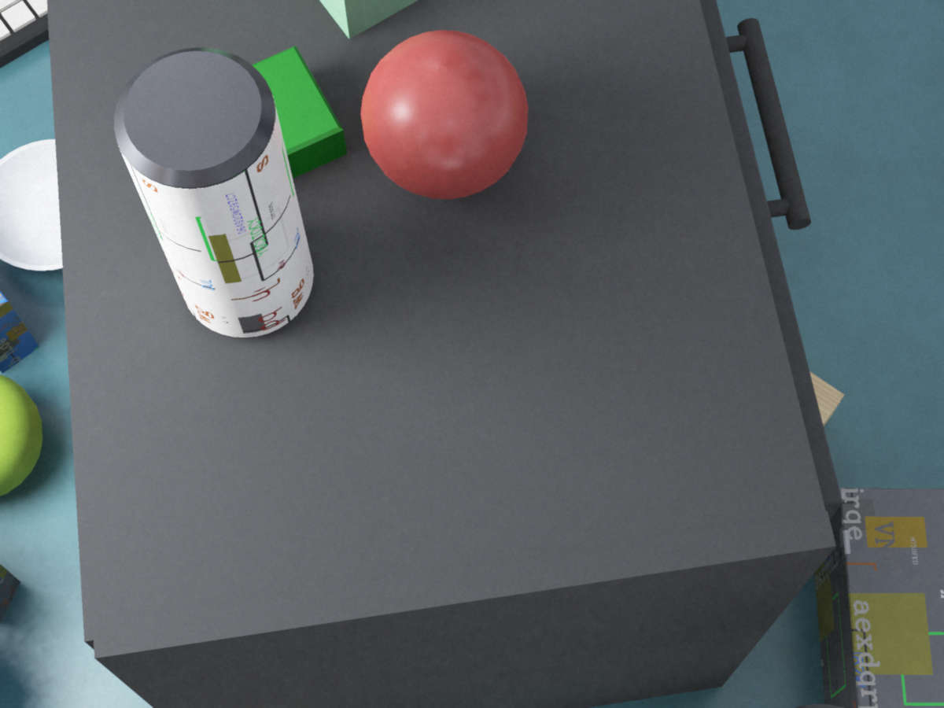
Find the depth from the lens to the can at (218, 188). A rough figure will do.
20 inches
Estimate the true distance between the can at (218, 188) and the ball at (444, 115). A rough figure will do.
5 inches
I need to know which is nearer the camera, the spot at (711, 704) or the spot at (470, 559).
the spot at (470, 559)
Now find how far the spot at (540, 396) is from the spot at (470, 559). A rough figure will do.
3 inches
